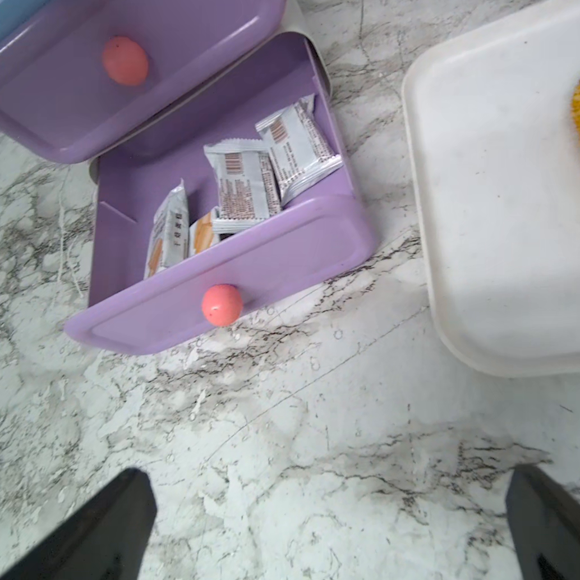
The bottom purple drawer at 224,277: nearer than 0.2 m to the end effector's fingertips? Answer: yes
